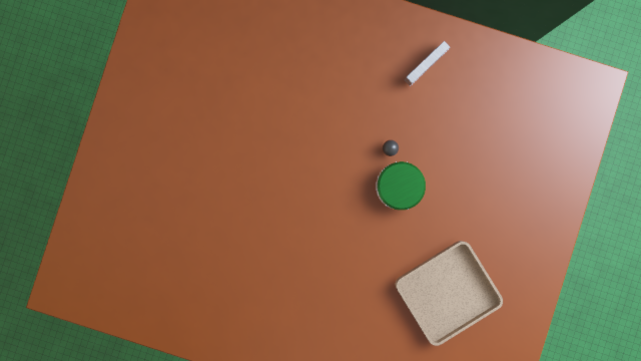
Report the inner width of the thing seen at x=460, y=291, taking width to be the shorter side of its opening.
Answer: 126 mm
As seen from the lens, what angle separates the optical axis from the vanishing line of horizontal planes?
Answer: 89°
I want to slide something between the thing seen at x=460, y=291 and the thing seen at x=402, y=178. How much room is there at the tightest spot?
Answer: 95 mm
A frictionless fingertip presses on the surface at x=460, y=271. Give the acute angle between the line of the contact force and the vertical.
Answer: 0°
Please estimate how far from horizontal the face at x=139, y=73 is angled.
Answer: 0°
